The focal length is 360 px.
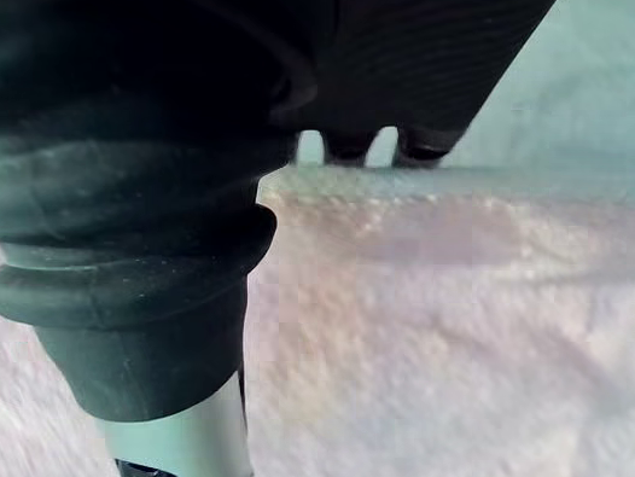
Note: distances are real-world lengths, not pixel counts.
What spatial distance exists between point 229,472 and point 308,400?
109mm

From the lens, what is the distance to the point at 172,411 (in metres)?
0.060

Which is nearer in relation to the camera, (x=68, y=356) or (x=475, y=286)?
(x=68, y=356)

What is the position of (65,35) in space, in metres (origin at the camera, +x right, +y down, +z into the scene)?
(-0.027, -0.022, 0.040)

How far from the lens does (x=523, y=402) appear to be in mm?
187

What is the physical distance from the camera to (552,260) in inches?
7.74

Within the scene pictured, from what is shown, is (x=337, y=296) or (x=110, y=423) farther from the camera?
(x=337, y=296)

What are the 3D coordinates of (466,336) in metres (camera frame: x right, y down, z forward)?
(0.077, 0.051, 0.190)

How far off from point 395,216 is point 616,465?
0.171 metres

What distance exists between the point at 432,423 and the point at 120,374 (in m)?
0.176

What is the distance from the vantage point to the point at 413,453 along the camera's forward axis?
184 mm

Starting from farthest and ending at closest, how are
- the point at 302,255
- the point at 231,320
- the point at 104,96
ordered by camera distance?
the point at 302,255 → the point at 231,320 → the point at 104,96

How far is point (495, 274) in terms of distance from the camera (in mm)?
192

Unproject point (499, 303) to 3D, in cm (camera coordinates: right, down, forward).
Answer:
(9.4, 3.4, 19.2)

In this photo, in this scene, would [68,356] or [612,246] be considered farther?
[612,246]

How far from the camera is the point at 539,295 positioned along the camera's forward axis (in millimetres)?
194

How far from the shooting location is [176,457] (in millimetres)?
64

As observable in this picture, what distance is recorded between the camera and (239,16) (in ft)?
0.164

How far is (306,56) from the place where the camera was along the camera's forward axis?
0.062 metres

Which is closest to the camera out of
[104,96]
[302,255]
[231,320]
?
[104,96]

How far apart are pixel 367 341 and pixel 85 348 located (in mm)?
146
